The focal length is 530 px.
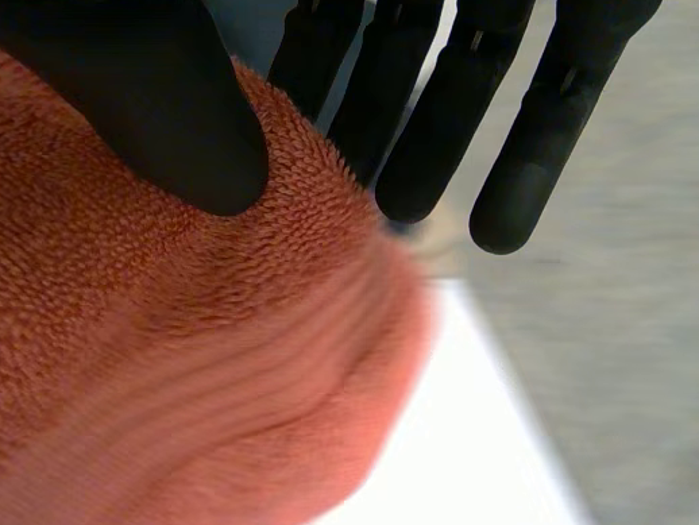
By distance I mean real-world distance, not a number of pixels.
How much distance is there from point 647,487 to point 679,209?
0.265m

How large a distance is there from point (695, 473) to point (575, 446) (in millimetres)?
97

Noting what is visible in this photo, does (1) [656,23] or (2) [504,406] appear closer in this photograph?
(2) [504,406]

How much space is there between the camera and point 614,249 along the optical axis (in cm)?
55.8

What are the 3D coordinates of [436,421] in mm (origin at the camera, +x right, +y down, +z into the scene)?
(58, 106, 362)

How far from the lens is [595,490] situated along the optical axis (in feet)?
1.633

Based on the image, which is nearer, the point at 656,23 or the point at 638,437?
the point at 638,437

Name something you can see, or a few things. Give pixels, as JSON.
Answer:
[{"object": "towel", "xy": [100, 363]}]

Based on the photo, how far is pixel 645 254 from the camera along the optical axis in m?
0.537

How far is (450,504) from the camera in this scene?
31.2 centimetres

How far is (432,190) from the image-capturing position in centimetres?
14.8

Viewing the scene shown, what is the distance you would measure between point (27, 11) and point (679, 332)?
1.847 ft

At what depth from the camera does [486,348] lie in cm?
57.8

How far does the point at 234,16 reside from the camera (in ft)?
1.058

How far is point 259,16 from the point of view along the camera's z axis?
13.28 inches

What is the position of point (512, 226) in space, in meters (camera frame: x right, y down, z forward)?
(0.037, -0.008, 0.123)

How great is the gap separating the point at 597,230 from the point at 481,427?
277mm

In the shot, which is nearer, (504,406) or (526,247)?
(504,406)
